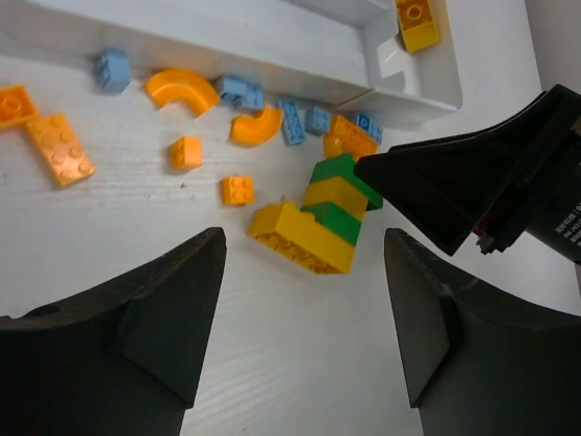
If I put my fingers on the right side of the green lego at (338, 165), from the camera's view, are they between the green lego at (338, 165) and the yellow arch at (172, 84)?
no
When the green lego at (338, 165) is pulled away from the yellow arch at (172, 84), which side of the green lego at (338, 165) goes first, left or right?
right
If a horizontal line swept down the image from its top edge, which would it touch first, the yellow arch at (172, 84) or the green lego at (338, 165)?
the yellow arch
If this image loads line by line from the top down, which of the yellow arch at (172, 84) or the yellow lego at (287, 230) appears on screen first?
the yellow arch
